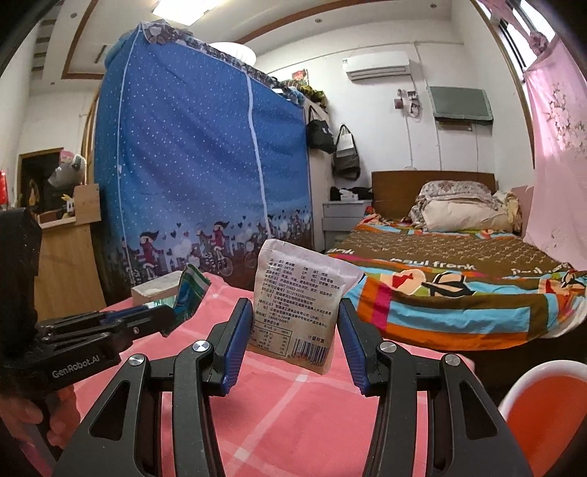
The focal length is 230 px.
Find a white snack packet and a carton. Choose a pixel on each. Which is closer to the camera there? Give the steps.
White snack packet: at (301, 305), depth ≈ 11.0 cm
Carton: at (160, 288), depth ≈ 34.6 cm
Depths: 11.0 < 34.6
Closer to the camera: white snack packet
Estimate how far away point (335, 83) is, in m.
2.231
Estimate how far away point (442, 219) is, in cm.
145.4
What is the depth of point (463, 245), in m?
1.038
